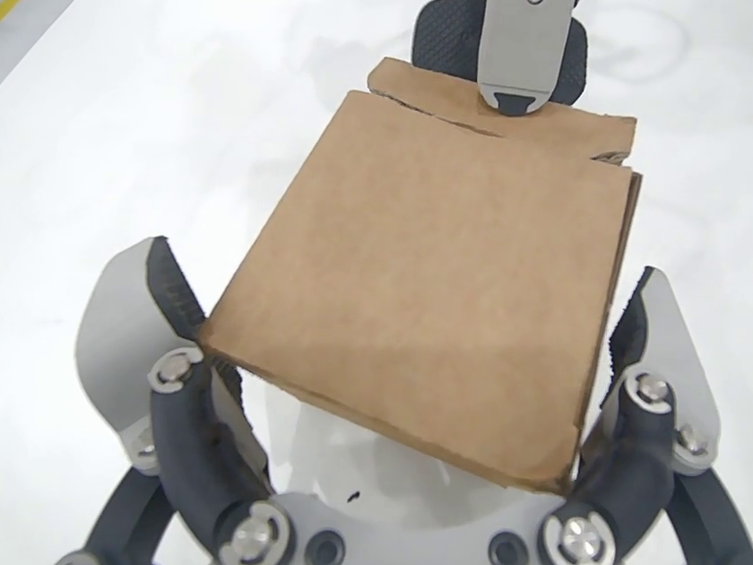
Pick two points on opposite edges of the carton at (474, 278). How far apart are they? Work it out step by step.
Actual size ≈ 8.2 cm
Opposite edges: (263, 226), (609, 311)
Size in the image = sqrt((609 - 263)^2 + (311 - 226)^2) = 356 px
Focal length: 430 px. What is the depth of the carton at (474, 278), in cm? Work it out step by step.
Distance from the camera = focal length * actual size / size in the image = 430 * 8.2 / 356 = 9.9 cm
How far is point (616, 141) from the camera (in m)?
0.116
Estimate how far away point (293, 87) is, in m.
0.238
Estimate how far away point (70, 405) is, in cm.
16.2
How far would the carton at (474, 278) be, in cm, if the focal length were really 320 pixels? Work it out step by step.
Distance from the camera = focal length * actual size / size in the image = 320 * 8.2 / 356 = 7.4 cm
